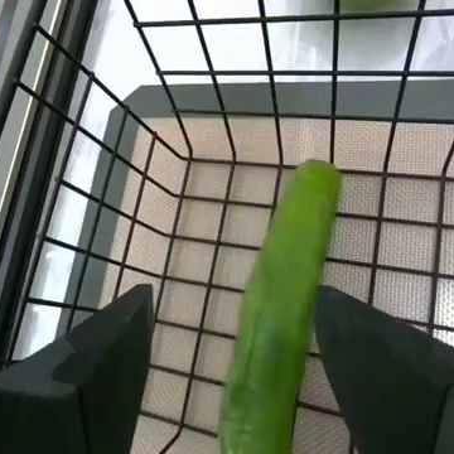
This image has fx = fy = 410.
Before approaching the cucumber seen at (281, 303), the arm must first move 2.7 centimetres right and 3.7 centimetres down.
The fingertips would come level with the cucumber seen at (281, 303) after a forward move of 6.3 centimetres.
